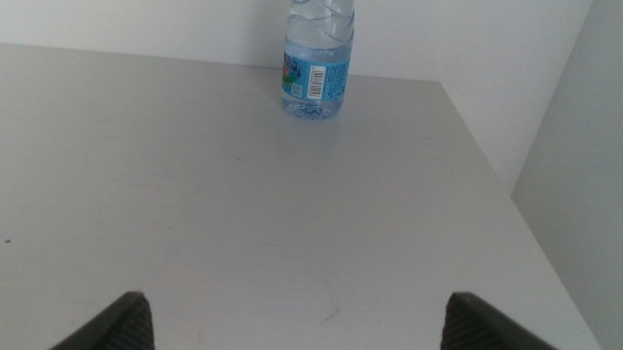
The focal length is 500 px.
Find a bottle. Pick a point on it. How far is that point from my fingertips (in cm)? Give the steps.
Where the fingertips would meet: at (301, 324), depth ≈ 11.9 cm
Bottle: at (321, 19), depth ≈ 46.6 cm
Forward = object depth - fingertip depth = 46.6 - 11.9 = 34.7 cm
Right of the fingertips ≈ 3.9 cm
Down from the fingertips ≈ -19.2 cm
Distance = √(forward² + right² + down²) = √(34.7² + 3.9² + (-19.2)²) = 39.8 cm
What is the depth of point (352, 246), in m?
0.369
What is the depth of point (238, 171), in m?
0.437
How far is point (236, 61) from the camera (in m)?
0.631
